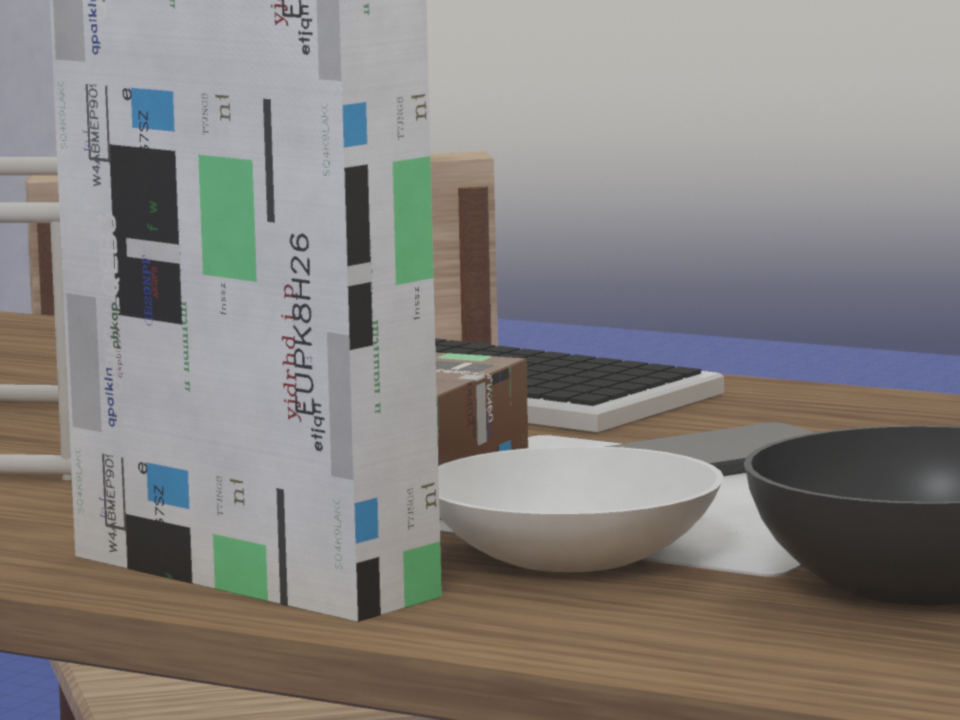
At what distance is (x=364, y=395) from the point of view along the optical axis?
1441 millimetres

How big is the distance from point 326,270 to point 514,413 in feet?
0.965

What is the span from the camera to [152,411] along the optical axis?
152.8 cm

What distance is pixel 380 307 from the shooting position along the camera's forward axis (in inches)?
56.79

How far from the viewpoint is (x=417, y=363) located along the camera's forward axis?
1464 mm

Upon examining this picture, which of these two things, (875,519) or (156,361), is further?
(156,361)

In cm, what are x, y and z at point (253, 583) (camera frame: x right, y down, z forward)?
(-10.4, 10.2, 149.8)

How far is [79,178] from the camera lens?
1.538 metres

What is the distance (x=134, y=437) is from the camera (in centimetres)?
153.9

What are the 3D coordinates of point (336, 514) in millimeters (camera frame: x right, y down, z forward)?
(-64, 69, 1453)

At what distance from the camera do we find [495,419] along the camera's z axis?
168.6 centimetres

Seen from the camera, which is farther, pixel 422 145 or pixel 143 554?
pixel 143 554

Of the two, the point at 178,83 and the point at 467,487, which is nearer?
the point at 178,83

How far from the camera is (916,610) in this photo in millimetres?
1454

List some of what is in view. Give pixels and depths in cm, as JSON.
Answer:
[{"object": "bowl", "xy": [574, 491], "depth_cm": 161.3}]

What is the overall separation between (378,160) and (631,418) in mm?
463

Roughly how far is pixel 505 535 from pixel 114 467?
194mm

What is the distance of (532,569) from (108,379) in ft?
0.719
